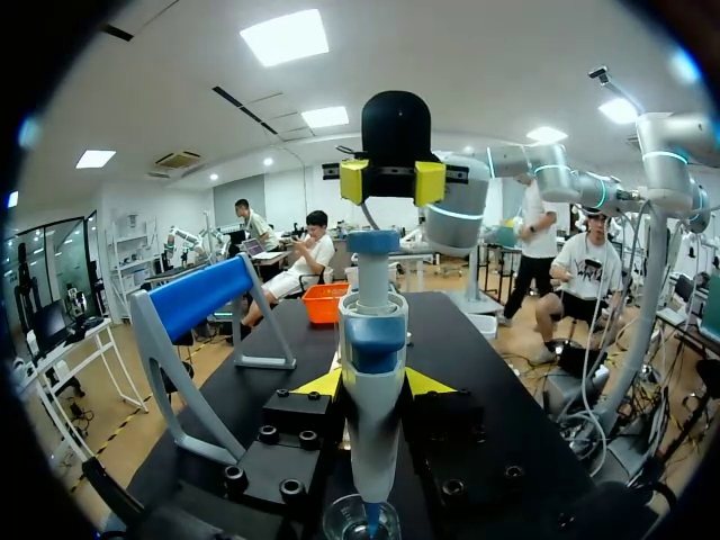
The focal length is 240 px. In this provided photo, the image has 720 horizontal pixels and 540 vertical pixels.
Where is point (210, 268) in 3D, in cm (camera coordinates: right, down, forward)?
(-26.4, -2.2, 33.0)

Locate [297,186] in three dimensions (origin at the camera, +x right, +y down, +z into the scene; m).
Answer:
(-1.781, -2.303, 5.245)

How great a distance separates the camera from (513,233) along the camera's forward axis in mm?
2441

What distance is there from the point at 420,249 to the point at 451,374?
1775mm

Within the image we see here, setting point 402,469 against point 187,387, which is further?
point 402,469

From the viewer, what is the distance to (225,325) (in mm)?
2415

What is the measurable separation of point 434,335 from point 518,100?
3.295 m

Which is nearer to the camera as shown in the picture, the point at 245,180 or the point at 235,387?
the point at 235,387

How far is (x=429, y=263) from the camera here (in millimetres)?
5058

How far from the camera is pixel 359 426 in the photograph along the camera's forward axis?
9.6 cm

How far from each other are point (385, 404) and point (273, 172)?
20.539 feet

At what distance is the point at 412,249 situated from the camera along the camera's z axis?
2.127 metres

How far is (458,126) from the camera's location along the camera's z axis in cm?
322.6

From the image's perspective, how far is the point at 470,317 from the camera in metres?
1.861

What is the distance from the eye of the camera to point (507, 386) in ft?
1.259

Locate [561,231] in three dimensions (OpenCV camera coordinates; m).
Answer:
(3.993, -1.061, 3.761)

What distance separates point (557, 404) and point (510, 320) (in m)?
1.510

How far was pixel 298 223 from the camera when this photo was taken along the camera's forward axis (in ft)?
17.957

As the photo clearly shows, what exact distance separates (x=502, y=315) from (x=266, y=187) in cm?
571.9

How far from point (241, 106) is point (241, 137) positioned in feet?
3.570

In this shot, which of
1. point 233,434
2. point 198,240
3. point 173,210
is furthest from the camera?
point 173,210

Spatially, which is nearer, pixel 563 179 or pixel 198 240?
pixel 563 179

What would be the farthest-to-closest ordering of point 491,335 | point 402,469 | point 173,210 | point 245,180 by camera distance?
1. point 245,180
2. point 173,210
3. point 491,335
4. point 402,469
